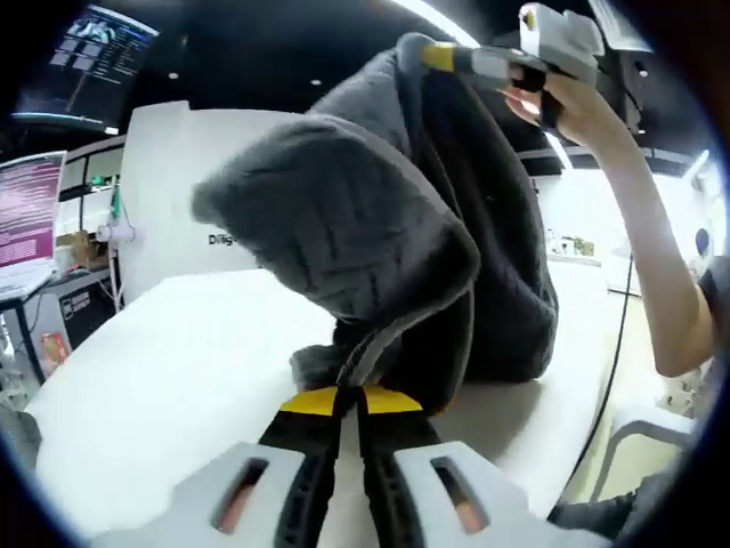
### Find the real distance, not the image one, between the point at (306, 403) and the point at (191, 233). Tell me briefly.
Just about 273.4 cm.

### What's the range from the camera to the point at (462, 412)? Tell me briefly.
It's about 16.4 cm away.

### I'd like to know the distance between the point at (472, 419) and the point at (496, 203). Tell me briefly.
Best guess: 16.6 cm.

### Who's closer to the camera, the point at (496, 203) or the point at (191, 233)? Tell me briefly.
The closer one is the point at (496, 203).

